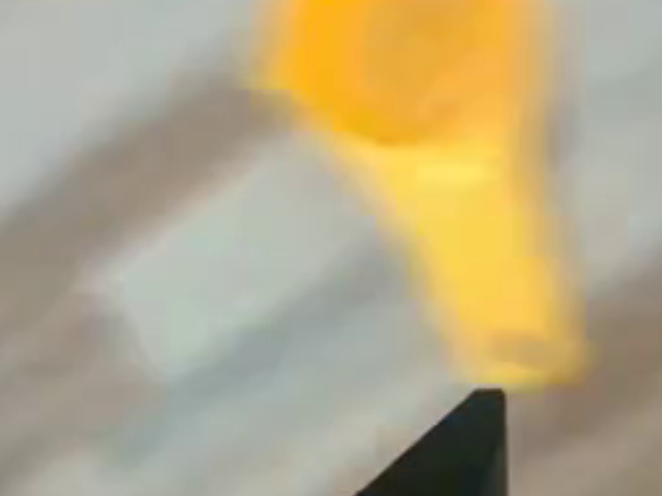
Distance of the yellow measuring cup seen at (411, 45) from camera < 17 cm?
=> No.
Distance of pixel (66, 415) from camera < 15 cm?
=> No.
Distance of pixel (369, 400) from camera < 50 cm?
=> Yes.
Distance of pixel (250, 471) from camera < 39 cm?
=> Yes.
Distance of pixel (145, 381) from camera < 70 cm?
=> Yes.
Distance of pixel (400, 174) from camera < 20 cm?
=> No.
